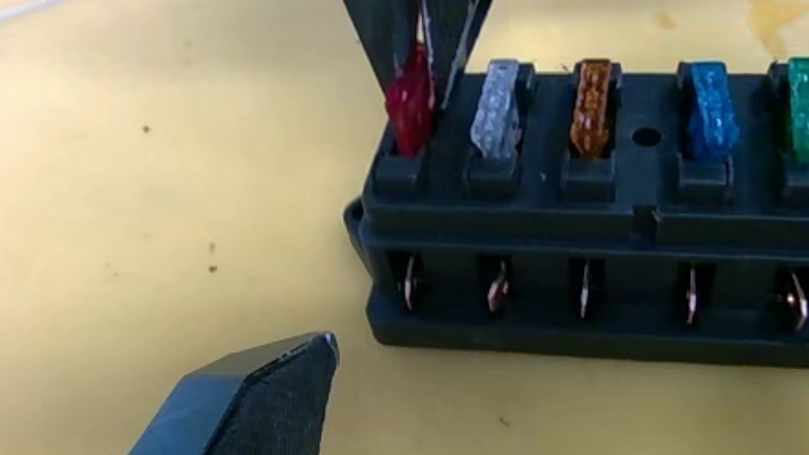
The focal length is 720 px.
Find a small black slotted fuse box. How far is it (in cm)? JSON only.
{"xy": [694, 214], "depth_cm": 10.6}
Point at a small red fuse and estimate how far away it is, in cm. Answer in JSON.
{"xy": [409, 92], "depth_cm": 11.0}
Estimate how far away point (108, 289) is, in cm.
13.8
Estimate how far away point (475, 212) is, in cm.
11.0
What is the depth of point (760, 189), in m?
0.109
